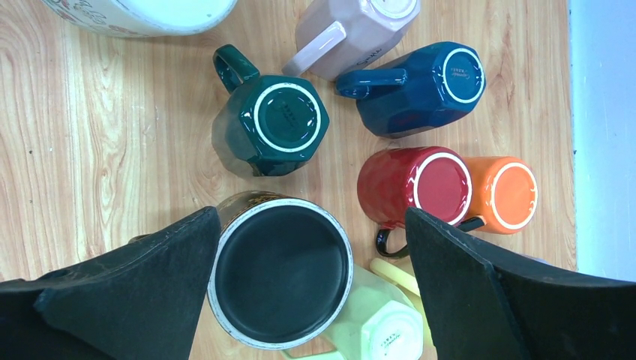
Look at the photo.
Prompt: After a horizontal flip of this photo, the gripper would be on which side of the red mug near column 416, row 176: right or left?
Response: right

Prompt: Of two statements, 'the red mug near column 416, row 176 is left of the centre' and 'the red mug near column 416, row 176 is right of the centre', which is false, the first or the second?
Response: the first

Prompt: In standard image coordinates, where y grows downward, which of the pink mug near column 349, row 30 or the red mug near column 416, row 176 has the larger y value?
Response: the red mug

